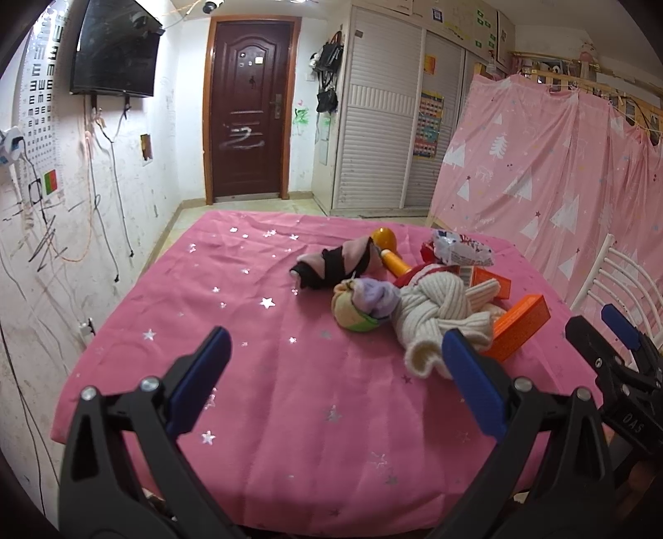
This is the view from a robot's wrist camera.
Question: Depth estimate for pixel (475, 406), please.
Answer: 7 cm

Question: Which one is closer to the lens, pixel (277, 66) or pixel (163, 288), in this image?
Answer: pixel (163, 288)

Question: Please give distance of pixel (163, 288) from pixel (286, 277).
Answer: 14 cm

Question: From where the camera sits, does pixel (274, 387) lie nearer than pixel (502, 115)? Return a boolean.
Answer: true

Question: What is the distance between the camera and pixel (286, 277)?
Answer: 27 cm

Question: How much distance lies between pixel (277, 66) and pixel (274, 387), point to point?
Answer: 276 cm

